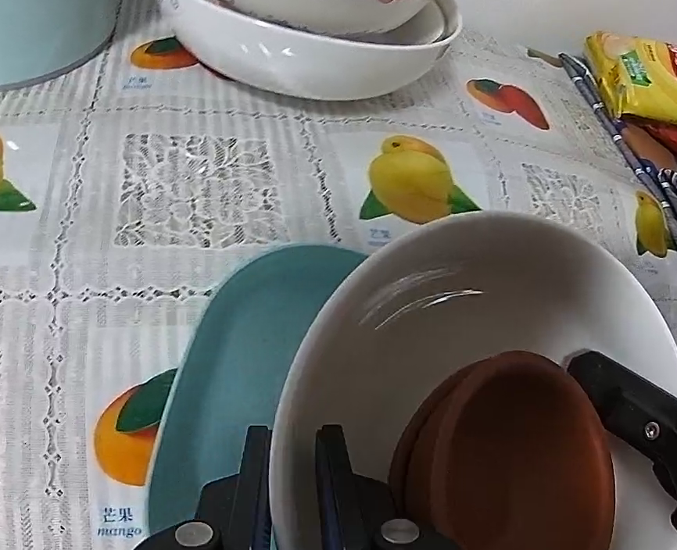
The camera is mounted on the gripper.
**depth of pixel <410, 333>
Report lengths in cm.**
It's about 12.0 cm away.

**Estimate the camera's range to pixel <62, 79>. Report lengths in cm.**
24.0 cm from the camera.

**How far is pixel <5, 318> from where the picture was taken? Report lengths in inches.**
6.4 in from the camera.

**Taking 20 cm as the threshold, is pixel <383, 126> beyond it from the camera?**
Yes.

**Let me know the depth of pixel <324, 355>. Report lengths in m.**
I'd say 0.096 m.

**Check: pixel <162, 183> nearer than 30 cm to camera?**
Yes.

